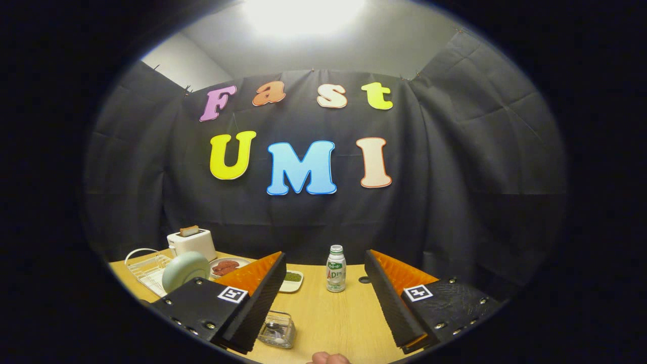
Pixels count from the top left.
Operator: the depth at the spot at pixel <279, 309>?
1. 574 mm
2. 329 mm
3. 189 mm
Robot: 2
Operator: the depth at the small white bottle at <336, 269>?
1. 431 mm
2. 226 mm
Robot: 1
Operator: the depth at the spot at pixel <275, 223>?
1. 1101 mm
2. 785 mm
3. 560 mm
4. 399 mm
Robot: 2
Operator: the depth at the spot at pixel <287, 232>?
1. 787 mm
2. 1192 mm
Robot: 1
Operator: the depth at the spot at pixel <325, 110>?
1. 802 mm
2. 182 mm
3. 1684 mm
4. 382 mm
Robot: 1
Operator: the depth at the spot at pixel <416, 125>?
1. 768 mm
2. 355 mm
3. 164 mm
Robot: 1
